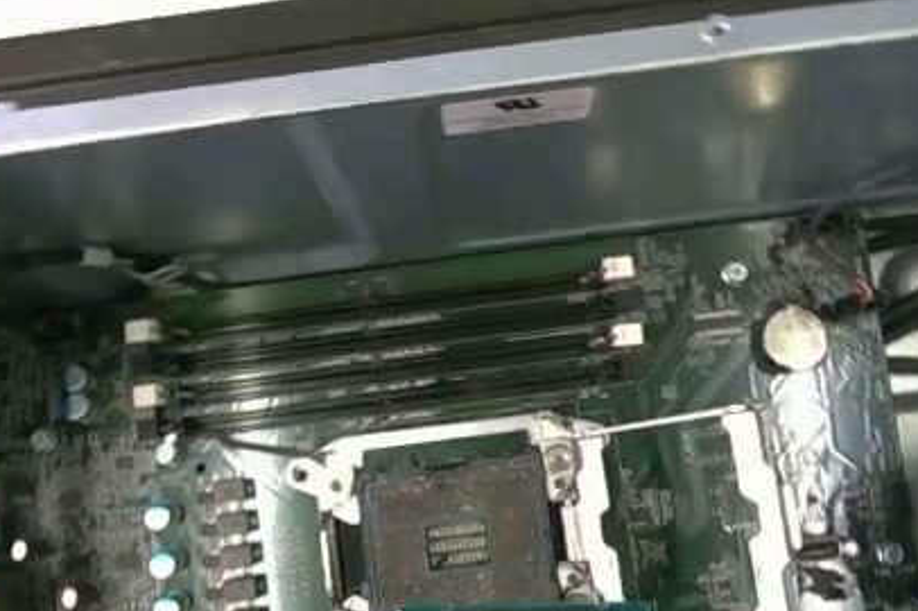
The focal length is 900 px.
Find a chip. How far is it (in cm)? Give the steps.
Location: (455, 537)
Opposite edges: (362, 550), (551, 525)
Apparent span = √((551 - 362)² + (550 - 525)²) = 191 px
Actual span ≈ 5.9 cm
Distance from the camera = focal length × actual span / apparent span = 900 × 5.9 / 191 = 27.8 cm
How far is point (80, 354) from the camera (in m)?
0.291
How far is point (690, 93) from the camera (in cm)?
17.9
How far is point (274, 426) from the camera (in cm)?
28.7
